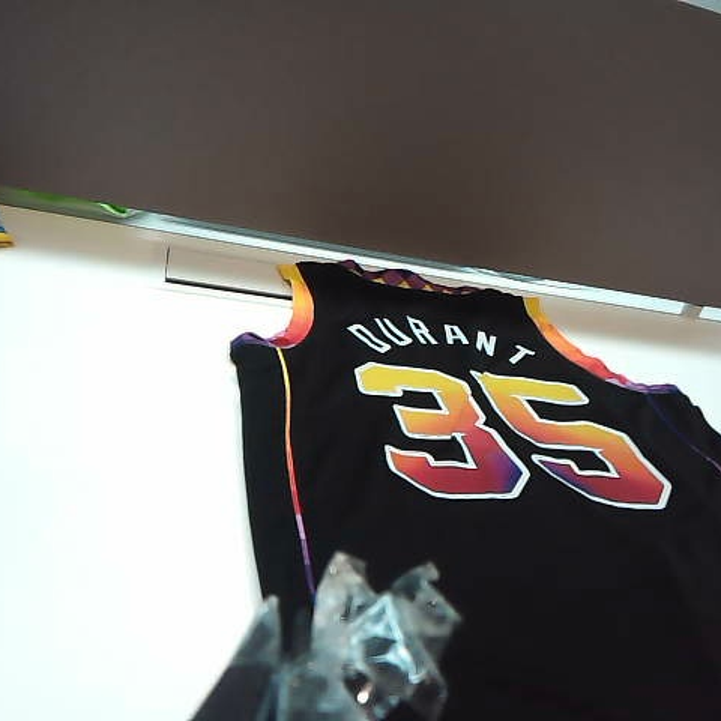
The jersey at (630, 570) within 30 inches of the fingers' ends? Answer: Yes
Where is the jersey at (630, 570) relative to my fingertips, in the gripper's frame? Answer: Right 6.8 inches; down 9.1 inches; forward 9.4 inches
